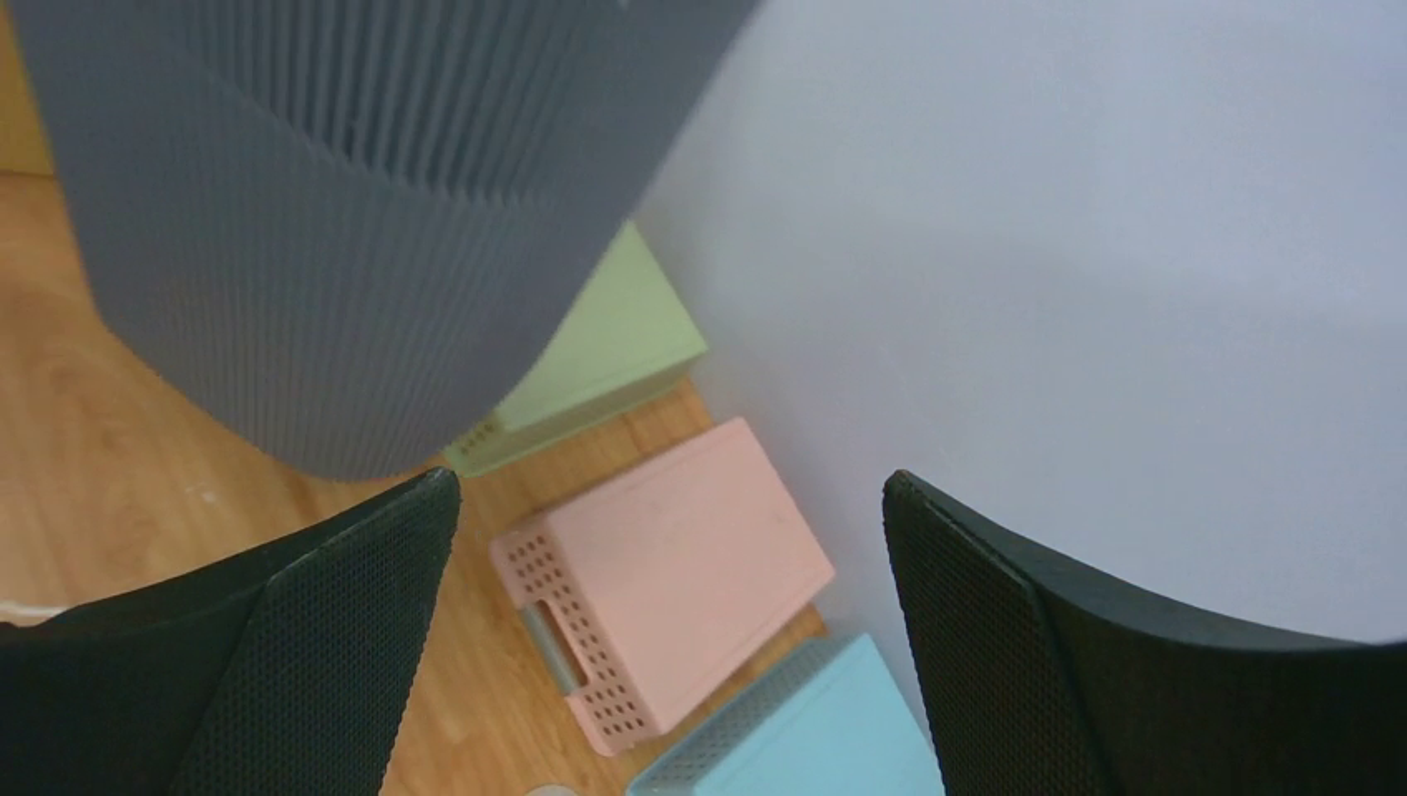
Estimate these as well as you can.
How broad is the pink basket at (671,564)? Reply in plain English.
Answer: About 18.9cm, judging by the image.
